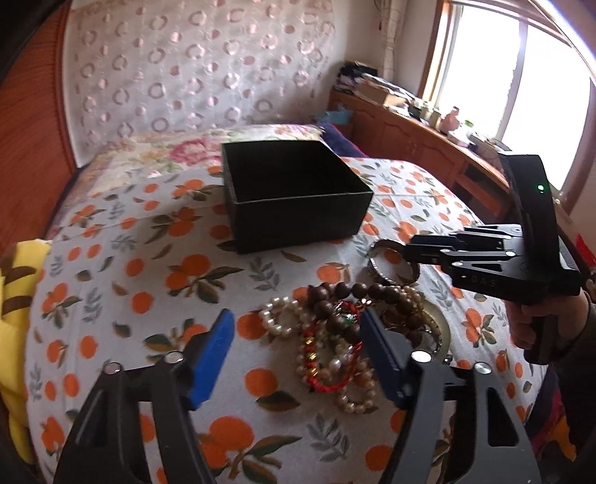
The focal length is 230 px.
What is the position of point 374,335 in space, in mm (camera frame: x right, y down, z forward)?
(33, 35, 90)

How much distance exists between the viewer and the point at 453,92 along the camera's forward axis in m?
1.214

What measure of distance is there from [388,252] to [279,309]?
13.5 cm

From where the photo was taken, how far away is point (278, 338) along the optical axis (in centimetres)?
15.6

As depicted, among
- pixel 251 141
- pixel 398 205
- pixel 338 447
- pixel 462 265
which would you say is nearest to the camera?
pixel 338 447

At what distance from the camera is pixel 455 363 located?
151 millimetres

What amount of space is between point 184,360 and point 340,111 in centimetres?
203.2

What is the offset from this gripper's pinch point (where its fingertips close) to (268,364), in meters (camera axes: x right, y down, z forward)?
(-0.019, 0.041, 0.011)

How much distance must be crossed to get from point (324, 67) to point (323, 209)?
2239 millimetres

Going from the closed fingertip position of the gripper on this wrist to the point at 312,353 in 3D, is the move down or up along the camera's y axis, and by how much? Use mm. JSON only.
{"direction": "down", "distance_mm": 29}

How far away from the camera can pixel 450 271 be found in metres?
0.152

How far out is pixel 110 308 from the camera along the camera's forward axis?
0.142 meters

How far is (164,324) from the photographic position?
5.77 inches

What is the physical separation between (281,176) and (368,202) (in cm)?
12.8

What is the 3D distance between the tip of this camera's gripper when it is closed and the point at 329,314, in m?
0.032

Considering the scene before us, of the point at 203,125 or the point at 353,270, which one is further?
the point at 203,125

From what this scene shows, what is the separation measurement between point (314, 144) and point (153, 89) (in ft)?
6.313

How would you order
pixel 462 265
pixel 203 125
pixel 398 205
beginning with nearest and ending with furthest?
1. pixel 462 265
2. pixel 398 205
3. pixel 203 125

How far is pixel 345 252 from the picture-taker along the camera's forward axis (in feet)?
0.731

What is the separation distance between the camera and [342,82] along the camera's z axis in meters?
1.727

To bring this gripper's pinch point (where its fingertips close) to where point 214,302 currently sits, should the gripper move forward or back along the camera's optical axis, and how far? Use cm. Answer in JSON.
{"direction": "forward", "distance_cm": 3.7}

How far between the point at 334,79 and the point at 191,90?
4.391 feet

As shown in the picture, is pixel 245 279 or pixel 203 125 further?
pixel 203 125

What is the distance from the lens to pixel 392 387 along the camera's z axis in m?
0.065

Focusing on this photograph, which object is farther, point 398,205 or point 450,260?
point 398,205

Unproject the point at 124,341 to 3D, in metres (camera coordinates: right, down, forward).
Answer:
(-0.133, 0.067, 0.128)

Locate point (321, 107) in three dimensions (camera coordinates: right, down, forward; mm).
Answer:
(237, -1452, 1937)
